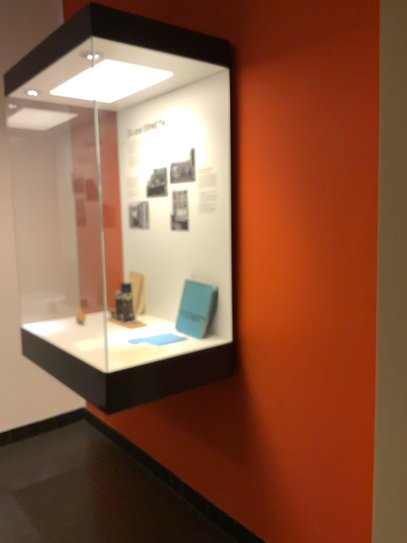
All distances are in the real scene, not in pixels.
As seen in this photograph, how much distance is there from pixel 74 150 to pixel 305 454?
2.30 meters

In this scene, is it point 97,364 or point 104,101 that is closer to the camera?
point 97,364

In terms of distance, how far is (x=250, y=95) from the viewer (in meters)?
1.74

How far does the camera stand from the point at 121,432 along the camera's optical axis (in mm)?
2801

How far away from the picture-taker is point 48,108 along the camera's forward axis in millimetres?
2750

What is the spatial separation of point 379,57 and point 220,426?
1.58 metres

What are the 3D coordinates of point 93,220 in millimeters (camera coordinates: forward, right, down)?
(2959, -705, -290)

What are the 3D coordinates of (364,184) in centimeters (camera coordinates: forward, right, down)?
(140, 49, -25)

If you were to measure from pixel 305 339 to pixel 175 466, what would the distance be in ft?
3.90

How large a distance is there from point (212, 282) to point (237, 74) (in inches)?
33.2

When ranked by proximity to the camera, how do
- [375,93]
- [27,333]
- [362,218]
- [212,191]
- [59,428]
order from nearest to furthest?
[375,93] → [362,218] → [212,191] → [27,333] → [59,428]

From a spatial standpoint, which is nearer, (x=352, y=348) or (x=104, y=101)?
(x=352, y=348)

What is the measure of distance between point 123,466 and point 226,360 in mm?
1170

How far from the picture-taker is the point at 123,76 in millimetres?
1857

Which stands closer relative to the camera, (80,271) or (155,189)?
(155,189)

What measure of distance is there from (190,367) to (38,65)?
132 centimetres

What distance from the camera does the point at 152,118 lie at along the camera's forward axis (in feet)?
7.39

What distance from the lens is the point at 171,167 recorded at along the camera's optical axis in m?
2.16

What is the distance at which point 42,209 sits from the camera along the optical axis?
2992 millimetres

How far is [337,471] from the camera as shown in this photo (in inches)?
62.0

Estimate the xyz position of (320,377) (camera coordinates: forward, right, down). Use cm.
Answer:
(160, 41, 39)

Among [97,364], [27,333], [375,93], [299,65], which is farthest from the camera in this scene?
[27,333]

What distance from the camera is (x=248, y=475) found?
6.34ft
